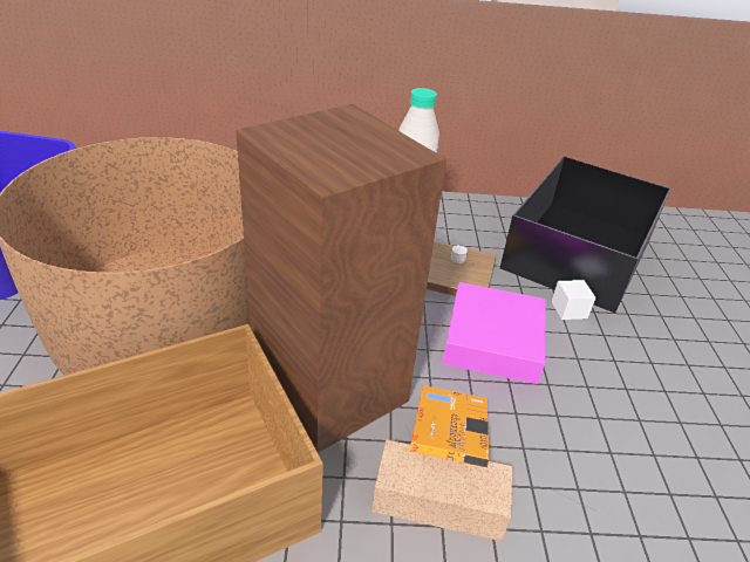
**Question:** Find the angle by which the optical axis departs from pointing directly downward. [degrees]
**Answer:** 52

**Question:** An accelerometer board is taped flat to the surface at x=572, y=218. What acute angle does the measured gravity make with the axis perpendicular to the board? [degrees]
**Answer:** 1

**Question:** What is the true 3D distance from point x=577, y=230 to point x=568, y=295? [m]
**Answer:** 0.19

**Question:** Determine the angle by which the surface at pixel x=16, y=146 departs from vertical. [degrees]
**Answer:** 0

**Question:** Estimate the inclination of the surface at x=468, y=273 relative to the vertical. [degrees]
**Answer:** 90

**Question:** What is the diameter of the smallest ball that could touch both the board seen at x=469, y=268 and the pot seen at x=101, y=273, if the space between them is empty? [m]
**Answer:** 0.15

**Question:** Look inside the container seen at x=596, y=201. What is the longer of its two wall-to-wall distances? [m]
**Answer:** 0.18

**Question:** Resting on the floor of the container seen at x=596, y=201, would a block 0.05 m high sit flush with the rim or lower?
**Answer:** Yes

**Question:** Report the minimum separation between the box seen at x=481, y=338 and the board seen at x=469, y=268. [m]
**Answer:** 0.01

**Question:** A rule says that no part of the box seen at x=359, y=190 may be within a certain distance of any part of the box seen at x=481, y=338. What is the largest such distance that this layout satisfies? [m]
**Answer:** 0.06

